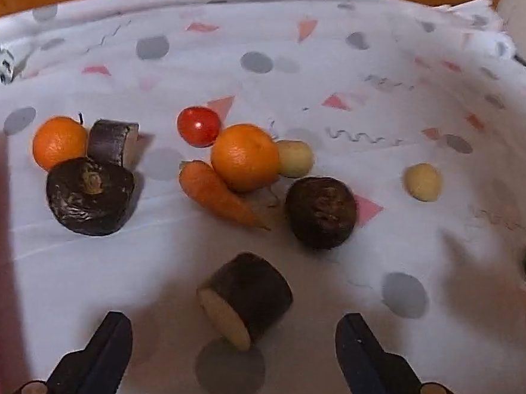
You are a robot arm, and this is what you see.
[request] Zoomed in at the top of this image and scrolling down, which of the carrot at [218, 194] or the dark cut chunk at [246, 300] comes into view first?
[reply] the carrot
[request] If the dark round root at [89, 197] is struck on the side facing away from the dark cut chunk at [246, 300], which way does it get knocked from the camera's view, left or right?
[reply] right
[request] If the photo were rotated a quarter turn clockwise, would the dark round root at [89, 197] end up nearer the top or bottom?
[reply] top
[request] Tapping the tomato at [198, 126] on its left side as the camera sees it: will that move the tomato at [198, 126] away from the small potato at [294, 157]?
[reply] no
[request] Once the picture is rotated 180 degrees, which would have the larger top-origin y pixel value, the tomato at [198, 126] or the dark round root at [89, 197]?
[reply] the tomato
